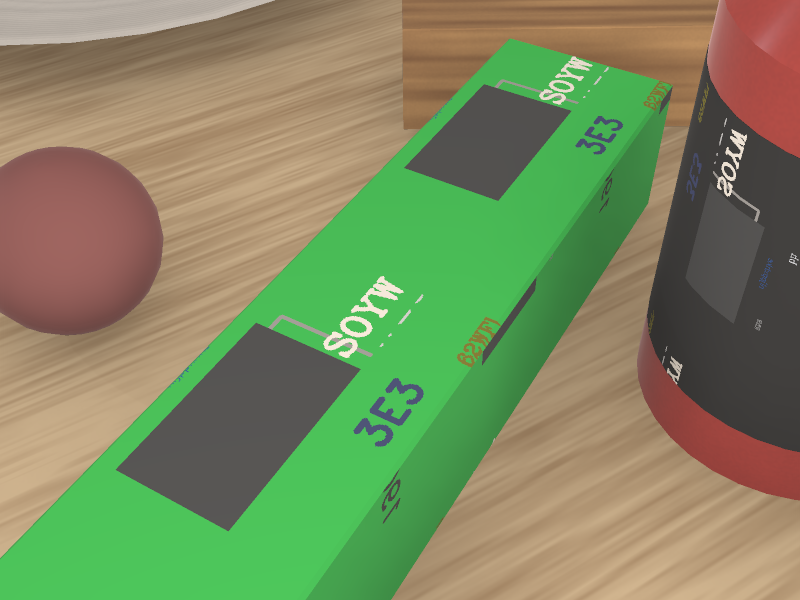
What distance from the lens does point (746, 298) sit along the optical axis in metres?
0.177

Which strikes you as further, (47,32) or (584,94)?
(47,32)

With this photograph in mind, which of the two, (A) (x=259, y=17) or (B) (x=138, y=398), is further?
(A) (x=259, y=17)

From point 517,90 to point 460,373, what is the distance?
9.2 centimetres

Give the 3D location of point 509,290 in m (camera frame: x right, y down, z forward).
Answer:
(0.021, -0.002, 0.192)

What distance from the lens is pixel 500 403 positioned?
0.677 ft

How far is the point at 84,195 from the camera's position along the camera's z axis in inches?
8.34

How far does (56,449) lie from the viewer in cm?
21.4

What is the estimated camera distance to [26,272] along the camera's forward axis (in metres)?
0.209

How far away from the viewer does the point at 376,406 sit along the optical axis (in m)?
0.172

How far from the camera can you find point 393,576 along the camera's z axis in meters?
0.183

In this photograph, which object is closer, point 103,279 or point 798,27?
point 798,27

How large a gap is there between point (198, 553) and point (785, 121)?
11.1cm

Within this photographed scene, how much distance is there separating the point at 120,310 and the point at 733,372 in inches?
5.14

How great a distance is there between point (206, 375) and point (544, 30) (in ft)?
0.487

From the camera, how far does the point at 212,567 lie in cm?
15.0

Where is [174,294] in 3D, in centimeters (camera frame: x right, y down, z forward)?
(-5.6, -0.1, 24.7)
